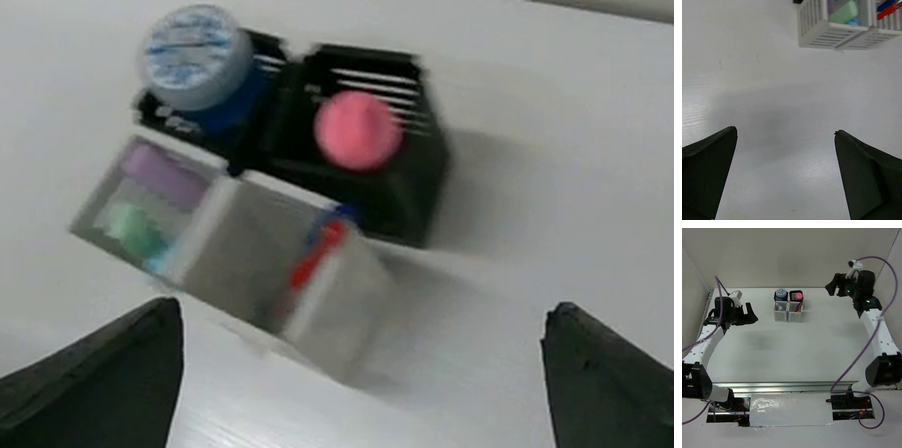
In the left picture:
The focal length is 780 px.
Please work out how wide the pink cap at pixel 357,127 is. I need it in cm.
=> About 4.4 centimetres across.
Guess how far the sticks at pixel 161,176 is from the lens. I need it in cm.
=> Estimated at 48.6 centimetres.
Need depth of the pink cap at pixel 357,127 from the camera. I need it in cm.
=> Somewhere near 41.5 centimetres.
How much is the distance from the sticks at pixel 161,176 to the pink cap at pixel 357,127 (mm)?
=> Estimated: 146 millimetres.
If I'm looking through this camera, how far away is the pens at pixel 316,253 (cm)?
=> Looks like 43.4 centimetres.
